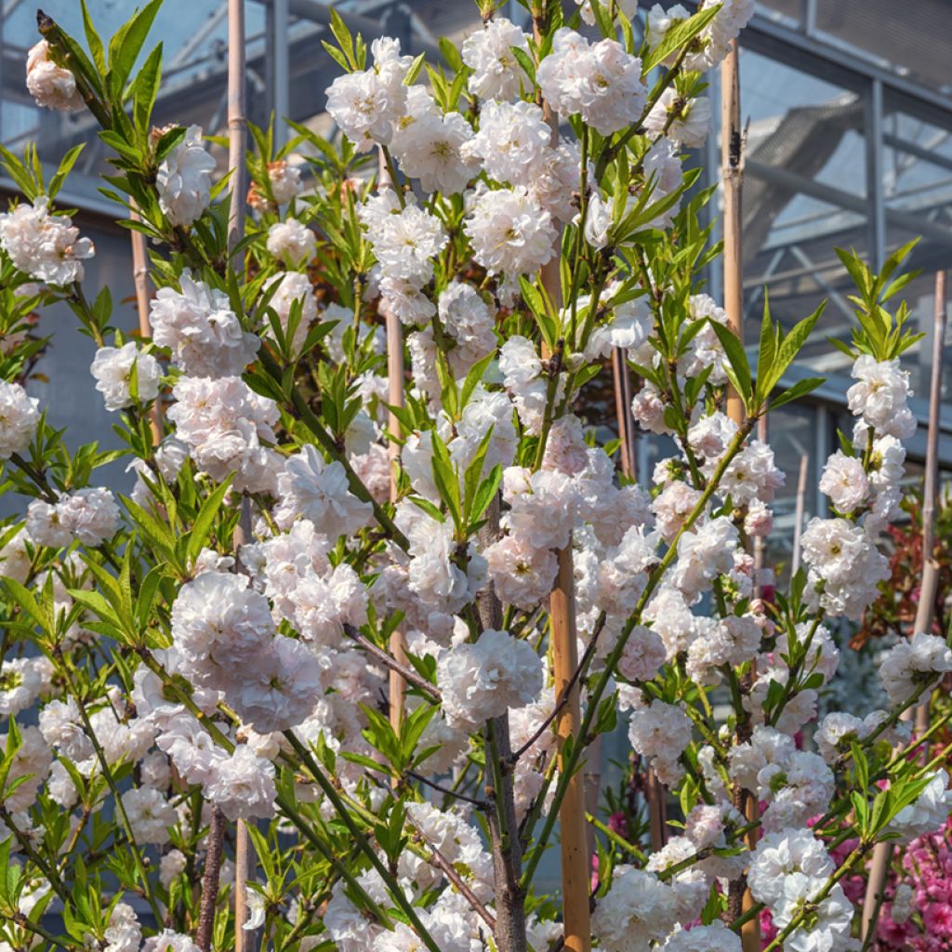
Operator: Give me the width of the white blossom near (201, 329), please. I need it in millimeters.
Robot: approx. 42 millimeters
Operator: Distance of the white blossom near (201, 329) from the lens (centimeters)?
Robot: approx. 71.1 centimeters
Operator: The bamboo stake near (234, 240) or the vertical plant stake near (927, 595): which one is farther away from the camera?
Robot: the vertical plant stake
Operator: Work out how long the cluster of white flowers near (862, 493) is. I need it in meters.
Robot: approx. 0.123 meters
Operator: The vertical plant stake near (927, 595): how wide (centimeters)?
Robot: approx. 0.9 centimeters
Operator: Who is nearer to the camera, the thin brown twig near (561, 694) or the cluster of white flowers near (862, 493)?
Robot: the thin brown twig
